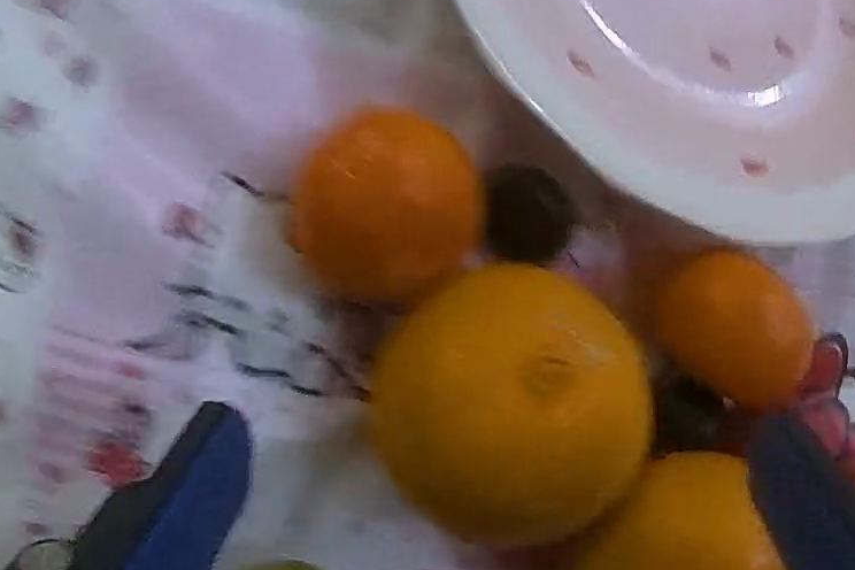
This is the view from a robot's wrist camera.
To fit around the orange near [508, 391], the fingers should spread 58 mm.
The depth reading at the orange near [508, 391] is 133 mm.
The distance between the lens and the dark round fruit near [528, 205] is 173 mm.
